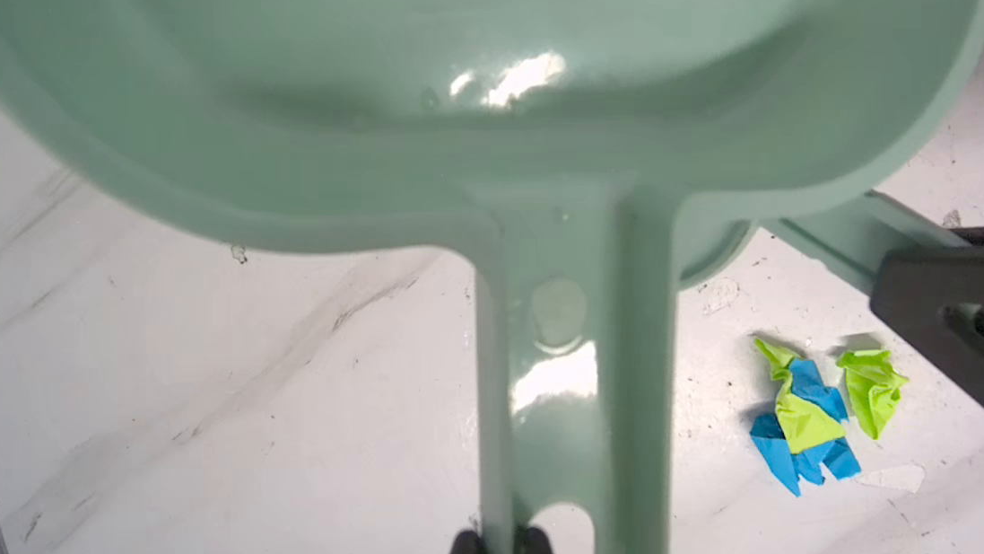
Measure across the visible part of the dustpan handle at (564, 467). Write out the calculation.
Real size ≈ 2.7 cm
Edge pixels: (481, 465), (667, 471)
Apparent size = sqrt((667 - 481)^2 + (471 - 465)^2) = 186 px
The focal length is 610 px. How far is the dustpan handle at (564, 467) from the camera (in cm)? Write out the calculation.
Depth = focal length * real size / apparent size = 610 * 2.7 / 186 = 8.9 cm
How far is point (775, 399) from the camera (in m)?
0.291
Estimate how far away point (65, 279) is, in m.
0.319
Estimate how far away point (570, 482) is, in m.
0.092
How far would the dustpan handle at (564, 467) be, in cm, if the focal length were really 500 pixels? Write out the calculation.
Depth = focal length * real size / apparent size = 500 * 2.7 / 186 = 7.3 cm
